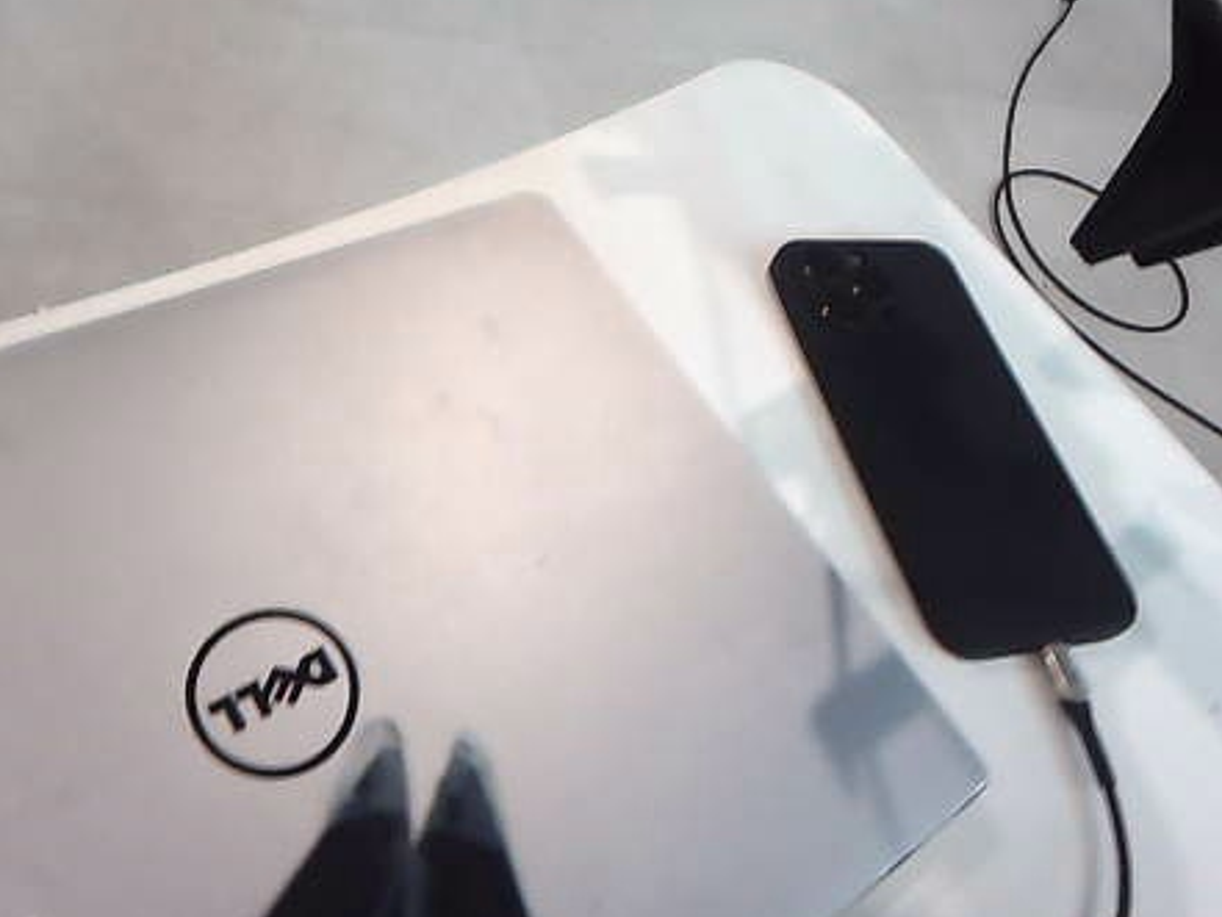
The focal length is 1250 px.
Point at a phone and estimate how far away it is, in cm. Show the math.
Position in the image: (1010, 572)
Edge pixels: (845, 241), (1047, 645)
Size in the image = √((1047 − 845)² + (645 − 241)²) = 452 px
Actual size ≈ 16.1 cm
Depth = focal length × actual size / size in the image = 1250 × 16.1 / 452 = 44.5 cm
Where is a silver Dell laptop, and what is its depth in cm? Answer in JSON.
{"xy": [26, 635], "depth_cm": 28.8}
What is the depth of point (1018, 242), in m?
1.708
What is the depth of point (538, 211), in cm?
42.6
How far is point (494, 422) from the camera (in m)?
0.366
